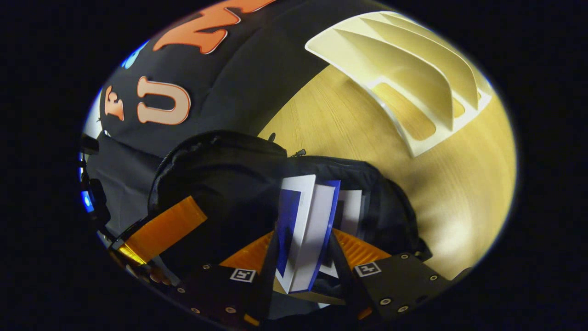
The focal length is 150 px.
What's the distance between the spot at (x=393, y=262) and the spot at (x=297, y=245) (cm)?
~7.9 cm

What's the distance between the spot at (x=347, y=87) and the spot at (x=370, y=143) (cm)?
~20.9 cm

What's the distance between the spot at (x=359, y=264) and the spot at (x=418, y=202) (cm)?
~16.9 cm

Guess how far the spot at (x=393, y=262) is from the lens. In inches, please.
~2.1 in

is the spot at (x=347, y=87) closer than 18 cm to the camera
no

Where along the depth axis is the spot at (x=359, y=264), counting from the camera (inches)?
~2.6 in

